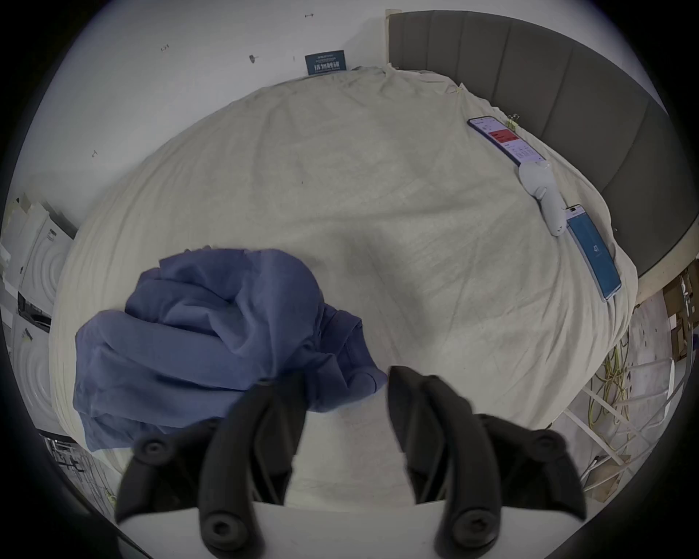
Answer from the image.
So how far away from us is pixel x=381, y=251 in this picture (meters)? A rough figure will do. 0.19 m.
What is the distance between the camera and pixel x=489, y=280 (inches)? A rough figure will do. 7 in.
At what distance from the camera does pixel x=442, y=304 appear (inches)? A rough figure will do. 6 in.
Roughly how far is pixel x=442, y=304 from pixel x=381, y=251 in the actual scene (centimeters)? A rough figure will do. 7 cm.
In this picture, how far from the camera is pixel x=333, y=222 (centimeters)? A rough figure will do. 21 cm.
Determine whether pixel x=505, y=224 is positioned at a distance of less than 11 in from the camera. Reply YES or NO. YES.
